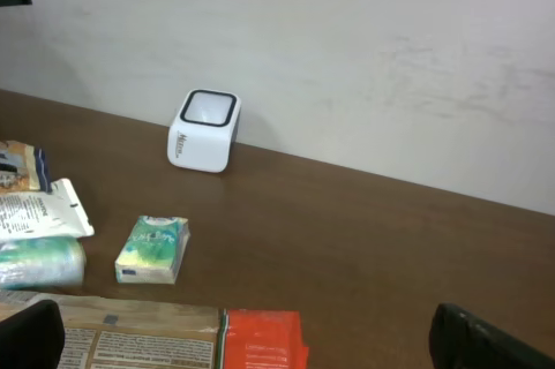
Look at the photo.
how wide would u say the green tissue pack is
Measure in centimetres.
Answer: That'd be about 5.6 centimetres.
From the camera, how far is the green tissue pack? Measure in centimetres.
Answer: Roughly 33.4 centimetres.
